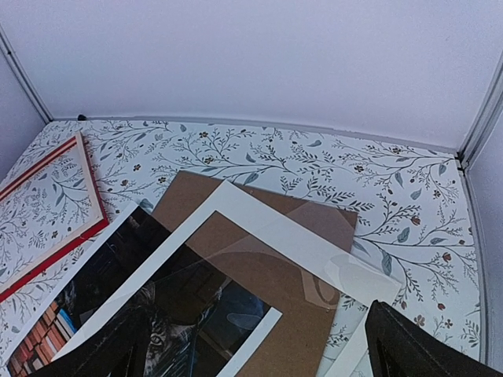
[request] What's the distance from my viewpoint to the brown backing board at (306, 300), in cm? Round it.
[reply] 30
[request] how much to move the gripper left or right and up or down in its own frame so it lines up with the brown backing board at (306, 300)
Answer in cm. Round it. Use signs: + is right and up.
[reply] (+6, -16)
